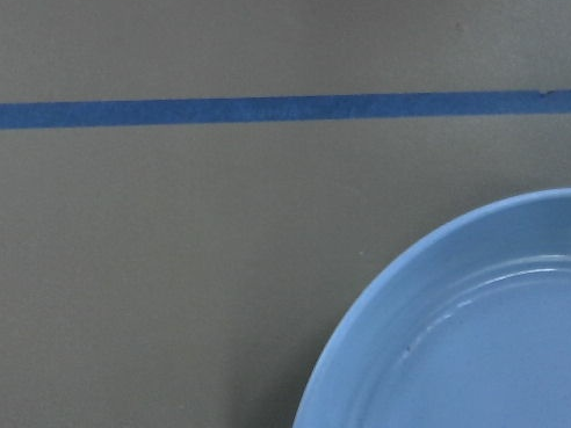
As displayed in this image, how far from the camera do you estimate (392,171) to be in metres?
0.20

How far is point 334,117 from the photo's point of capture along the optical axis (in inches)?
7.98

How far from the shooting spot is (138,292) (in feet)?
0.58

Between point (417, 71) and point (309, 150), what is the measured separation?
0.176ft

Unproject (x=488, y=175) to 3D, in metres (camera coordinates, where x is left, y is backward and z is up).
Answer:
(-0.074, -0.203, 0.014)

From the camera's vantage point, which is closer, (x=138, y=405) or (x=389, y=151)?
(x=138, y=405)

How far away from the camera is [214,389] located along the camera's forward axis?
17.3 cm

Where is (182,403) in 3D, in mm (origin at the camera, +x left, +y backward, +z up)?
(33, -171, -61)

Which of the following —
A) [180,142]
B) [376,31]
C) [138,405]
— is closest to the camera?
[138,405]

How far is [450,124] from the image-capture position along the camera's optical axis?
0.678 feet

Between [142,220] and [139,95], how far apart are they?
0.05m

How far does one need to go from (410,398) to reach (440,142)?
9.3 centimetres

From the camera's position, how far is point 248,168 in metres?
0.19

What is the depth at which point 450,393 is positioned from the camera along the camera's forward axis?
17.7 centimetres

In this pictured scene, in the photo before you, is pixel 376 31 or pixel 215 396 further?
pixel 376 31

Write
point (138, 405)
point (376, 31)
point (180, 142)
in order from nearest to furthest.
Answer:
point (138, 405) < point (180, 142) < point (376, 31)

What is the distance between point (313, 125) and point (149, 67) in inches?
2.54

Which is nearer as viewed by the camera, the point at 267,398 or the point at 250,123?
the point at 267,398

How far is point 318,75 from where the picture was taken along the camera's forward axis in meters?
0.21

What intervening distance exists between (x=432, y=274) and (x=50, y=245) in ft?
0.42

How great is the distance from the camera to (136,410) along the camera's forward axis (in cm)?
16.9

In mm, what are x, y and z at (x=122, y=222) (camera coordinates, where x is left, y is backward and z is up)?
(56, -184, -3)

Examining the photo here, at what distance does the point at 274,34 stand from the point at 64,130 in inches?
3.38
